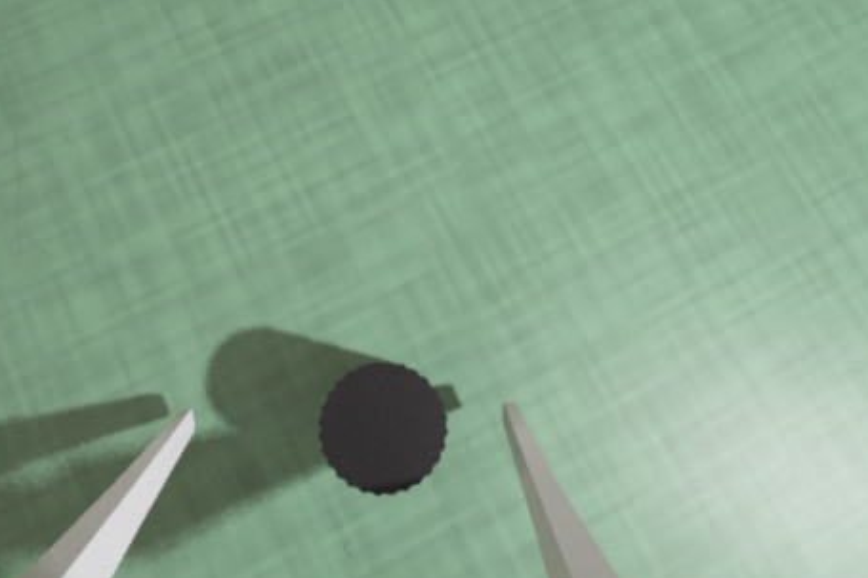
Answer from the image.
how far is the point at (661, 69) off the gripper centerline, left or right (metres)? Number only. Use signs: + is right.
0.074
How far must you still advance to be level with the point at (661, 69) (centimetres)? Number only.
4.7
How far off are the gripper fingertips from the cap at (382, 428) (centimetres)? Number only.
1.9
